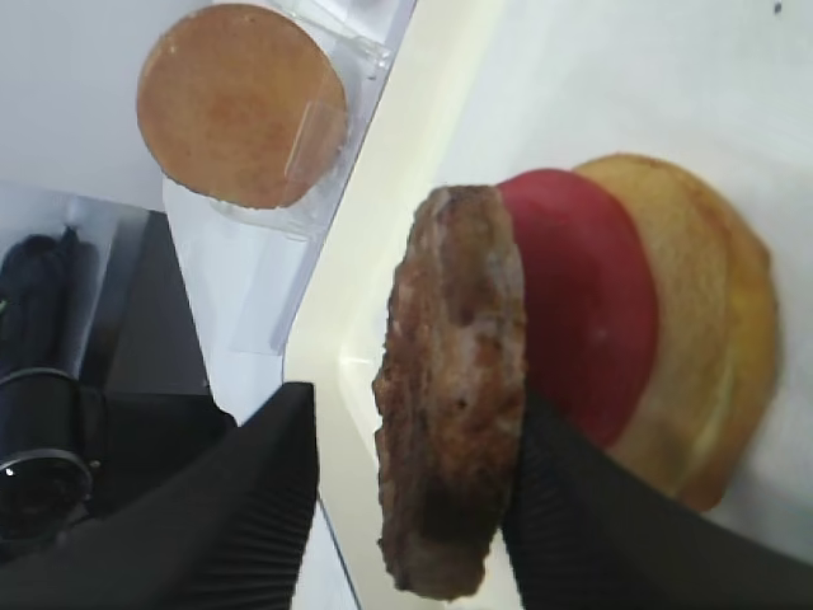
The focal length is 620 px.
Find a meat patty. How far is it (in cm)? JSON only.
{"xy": [450, 380], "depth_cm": 9.2}
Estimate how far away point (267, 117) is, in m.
0.30
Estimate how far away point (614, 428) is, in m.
0.14
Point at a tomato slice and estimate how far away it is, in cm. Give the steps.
Position in the image: (591, 299)
Edge pixels: (567, 172), (608, 445)
Span in pixels = sqrt((608 - 567)^2 + (445 - 172)^2) = 276 px
Actual span ≈ 6.6 cm
Depth = focal length * actual span / span in pixels = 620 * 6.6 / 276 = 14.8 cm
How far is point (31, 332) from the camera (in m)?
1.16
